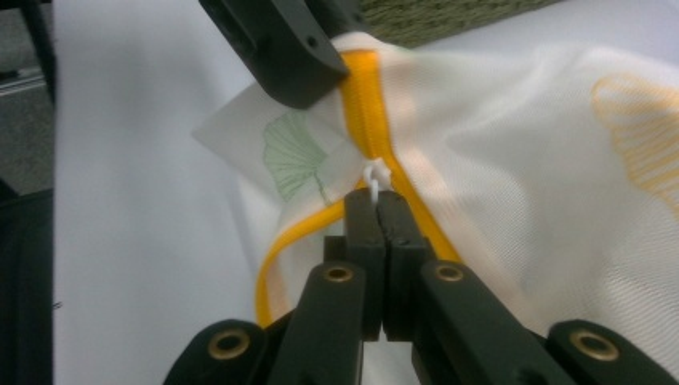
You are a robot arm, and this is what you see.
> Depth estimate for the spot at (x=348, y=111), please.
It's 12.3 centimeters away.
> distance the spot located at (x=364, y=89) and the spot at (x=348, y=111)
Close to 1.2 centimeters.
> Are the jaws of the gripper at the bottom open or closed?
Closed, or very nearly so.
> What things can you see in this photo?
I can see a black gripper, another black mechanical part at the top, a white fabric item with yellow edging and leaf-like prints, a white surface and a patch of green textured material.
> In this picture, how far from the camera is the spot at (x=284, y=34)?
It's roughly 10.9 centimeters from the lens.
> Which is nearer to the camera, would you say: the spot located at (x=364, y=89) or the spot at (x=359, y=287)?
Looks like the spot at (x=359, y=287).
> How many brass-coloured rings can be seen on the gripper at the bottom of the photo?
There are four brass-coloured rings on it.
